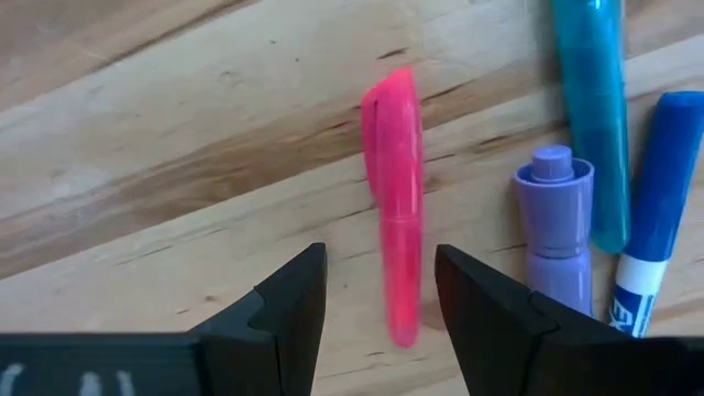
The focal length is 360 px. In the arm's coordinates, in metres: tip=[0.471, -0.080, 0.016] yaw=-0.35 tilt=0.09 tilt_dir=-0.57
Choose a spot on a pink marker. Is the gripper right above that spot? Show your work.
Pink marker: at (397, 198)
Spot straight below the gripper: (387, 263)
Gap right in the image ≈ 0.001 m
Gap up in the image ≈ 0.024 m
Image right, in the arm's axes = (cos(yaw), sin(yaw)) = (cos(-0.35), sin(-0.35)) = (0.939, -0.343)
Image up, in the arm's axes = (-sin(yaw), cos(yaw)) = (0.343, 0.939)
Move = gap right × image right + gap up × image up = 0.001 × (0.939, -0.343) + 0.024 × (0.343, 0.939) = (0.009, 0.022) m
Goal = tip + move = (0.471, -0.080) + (0.009, 0.022) = (0.480, -0.058) m
Distance to move = √(0.009² + 0.022²) = 0.024 m
Lined up (within 0.02 m)? 0.024 ≥ 0.02, so no
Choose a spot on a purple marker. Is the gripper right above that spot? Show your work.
Purple marker: at (551, 238)
Spot straight below the gripper: (387, 263)
Gap right in the image ≈ 0.043 m
Gap up in the image ≈ 0.014 m
Image right, in the arm's axes = (cos(yaw), sin(yaw)) = (cos(-0.35), sin(-0.35)) = (0.939, -0.343)
Image up, in the arm's axes = (-sin(yaw), cos(yaw)) = (0.343, 0.939)
Move = gap right × image right + gap up × image up = 0.043 × (0.939, -0.343) + 0.014 × (0.343, 0.939) = (0.045, -0.002) m
Goal = tip + move = (0.471, -0.080) + (0.045, -0.002) = (0.516, -0.082) m
Distance to move = √(0.045² + (-0.002)²) = 0.045 m
Lined up (within 0.02 m)? 0.045 ≥ 0.02, so no
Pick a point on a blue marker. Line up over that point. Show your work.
Blue marker: at (659, 198)
Spot straight below the gripper: (387, 263)
Gap right in the image ≈ 0.072 m
Gap up in the image ≈ 0.023 m
Image right, in the arm's axes = (cos(yaw), sin(yaw)) = (cos(-0.35), sin(-0.35)) = (0.939, -0.343)
Image up, in the arm's axes = (-sin(yaw), cos(yaw)) = (0.343, 0.939)
Move = gap right × image right + gap up × image up = 0.072 × (0.939, -0.343) + 0.023 × (0.343, 0.939) = (0.075, -0.003) m
Goal = tip + move = (0.471, -0.080) + (0.075, -0.003) = (0.546, -0.083) m
Distance to move = √(0.075² + (-0.003)²) = 0.075 m
Already lined up (within 0.02 m)? 0.075 ≥ 0.02, so no
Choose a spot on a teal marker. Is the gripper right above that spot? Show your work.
Teal marker: at (595, 110)
Spot straight below the gripper: (387, 263)
Gap right in the image ≈ 0.049 m
Gap up in the image ≈ 0.047 m
Image right, in the arm's axes = (cos(yaw), sin(yaw)) = (cos(-0.35), sin(-0.35)) = (0.939, -0.343)
Image up, in the arm's axes = (-sin(yaw), cos(yaw)) = (0.343, 0.939)
Move = gap right × image right + gap up × image up = 0.049 × (0.939, -0.343) + 0.047 × (0.343, 0.939) = (0.062, 0.027) m
Goal = tip + move = (0.471, -0.080) + (0.062, 0.027) = (0.533, -0.053) m
Distance to move = √(0.062² + 0.027²) = 0.068 m
Lined up (within 0.02 m)? 0.068 ≥ 0.02, so no
